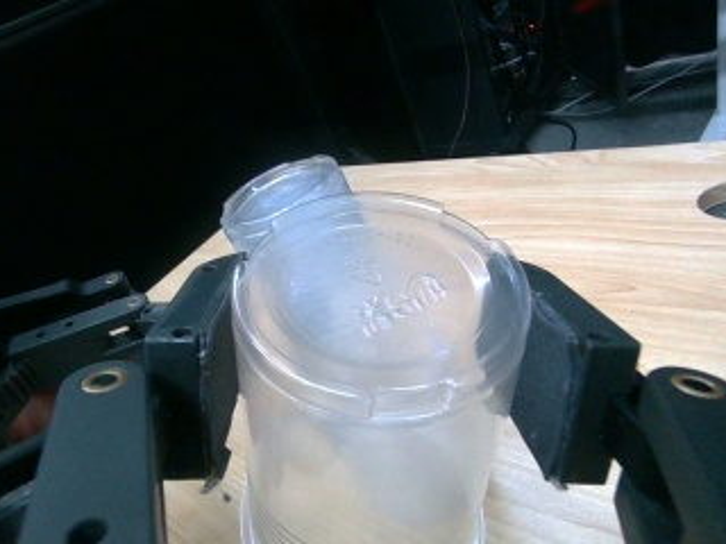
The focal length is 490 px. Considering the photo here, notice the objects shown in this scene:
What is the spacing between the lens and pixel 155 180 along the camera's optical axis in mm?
1167

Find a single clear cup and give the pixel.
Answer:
[382,327]

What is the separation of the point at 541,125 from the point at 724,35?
2.031 feet

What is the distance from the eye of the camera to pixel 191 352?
71 millimetres

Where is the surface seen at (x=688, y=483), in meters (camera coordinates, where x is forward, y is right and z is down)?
(0.059, 0.036, 0.024)

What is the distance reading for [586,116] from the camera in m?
1.874

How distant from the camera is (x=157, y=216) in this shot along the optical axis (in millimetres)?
1172

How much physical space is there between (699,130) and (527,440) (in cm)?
180.4

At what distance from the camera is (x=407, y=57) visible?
1542 mm

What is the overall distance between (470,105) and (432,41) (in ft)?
0.781

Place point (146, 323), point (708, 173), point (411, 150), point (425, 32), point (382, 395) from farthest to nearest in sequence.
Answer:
1. point (411, 150)
2. point (425, 32)
3. point (708, 173)
4. point (146, 323)
5. point (382, 395)

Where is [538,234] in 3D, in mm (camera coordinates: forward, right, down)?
(413, 141, -30)

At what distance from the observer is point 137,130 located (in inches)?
44.35

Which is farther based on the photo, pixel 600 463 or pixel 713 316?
pixel 713 316

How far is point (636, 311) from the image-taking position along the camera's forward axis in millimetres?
317

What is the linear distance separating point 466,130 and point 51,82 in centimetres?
120.9

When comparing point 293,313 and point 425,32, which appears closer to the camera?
point 293,313

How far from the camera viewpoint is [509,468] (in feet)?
0.865
